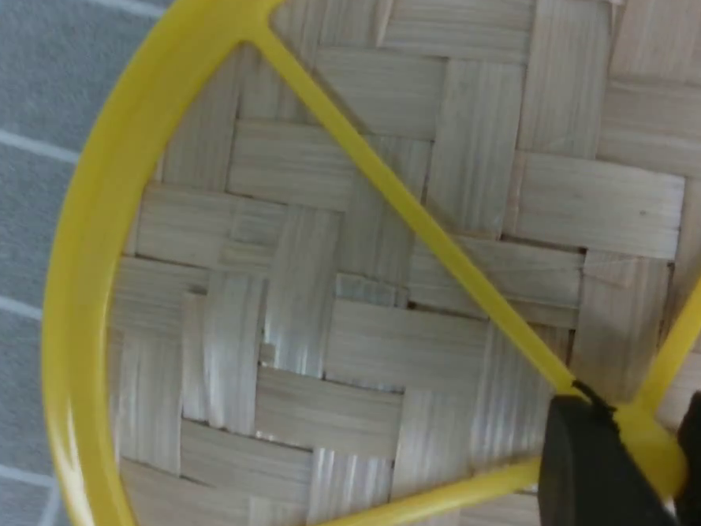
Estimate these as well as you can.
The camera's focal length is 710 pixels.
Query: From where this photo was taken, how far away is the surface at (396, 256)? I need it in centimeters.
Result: I'd say 12.4 cm.
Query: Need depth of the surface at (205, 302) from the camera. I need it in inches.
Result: Around 5.0 in.
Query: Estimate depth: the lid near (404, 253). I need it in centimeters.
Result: About 12.4 cm from the camera.
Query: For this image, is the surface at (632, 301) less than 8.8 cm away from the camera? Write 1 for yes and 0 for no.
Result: 0
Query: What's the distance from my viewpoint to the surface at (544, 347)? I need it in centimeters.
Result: Its depth is about 11.6 cm.
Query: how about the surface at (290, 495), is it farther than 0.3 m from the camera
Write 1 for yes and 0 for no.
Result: 0
